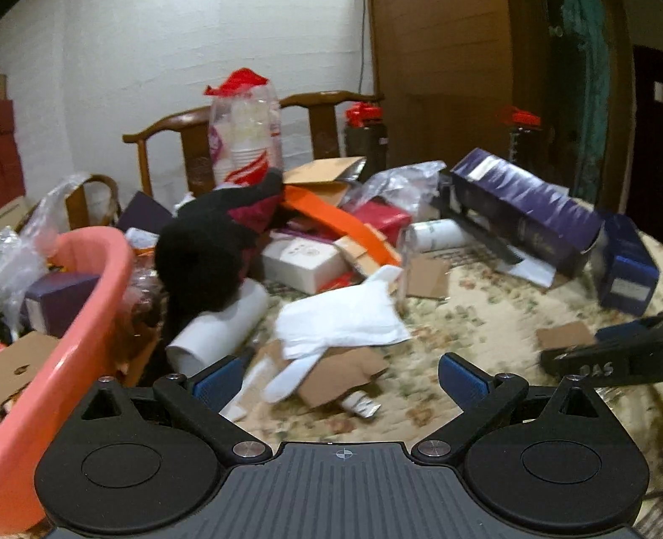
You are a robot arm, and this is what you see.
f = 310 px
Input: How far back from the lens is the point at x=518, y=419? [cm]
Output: 7.6 centimeters
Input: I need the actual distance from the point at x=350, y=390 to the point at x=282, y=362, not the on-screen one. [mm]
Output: 53 millimeters
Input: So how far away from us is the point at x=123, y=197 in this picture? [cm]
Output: 114.0 centimeters
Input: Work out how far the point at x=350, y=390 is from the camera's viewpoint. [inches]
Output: 7.6 inches
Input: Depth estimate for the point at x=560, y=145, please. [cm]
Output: 70.9 centimeters
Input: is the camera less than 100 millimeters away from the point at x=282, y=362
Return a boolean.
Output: false
